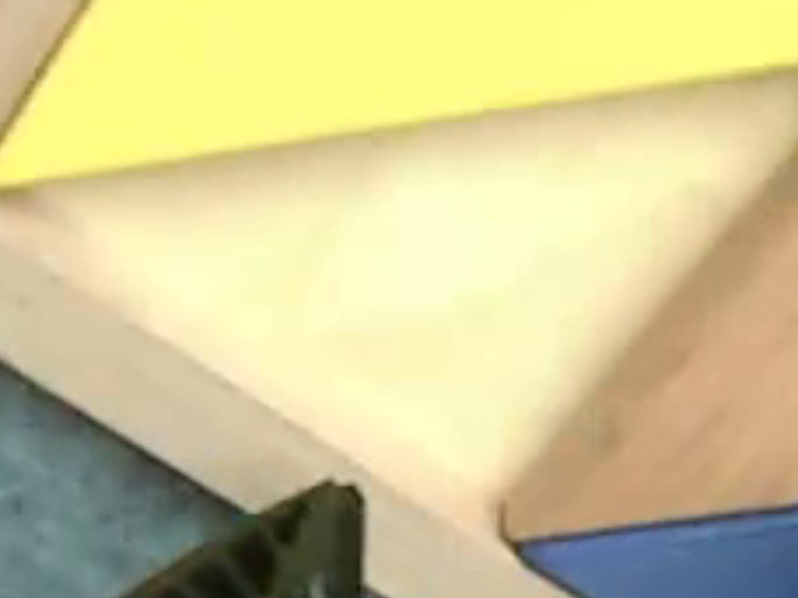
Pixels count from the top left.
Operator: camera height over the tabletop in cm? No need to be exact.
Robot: approximately 12 centimeters
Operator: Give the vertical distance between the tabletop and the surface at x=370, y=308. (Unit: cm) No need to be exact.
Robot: approximately 0 centimeters
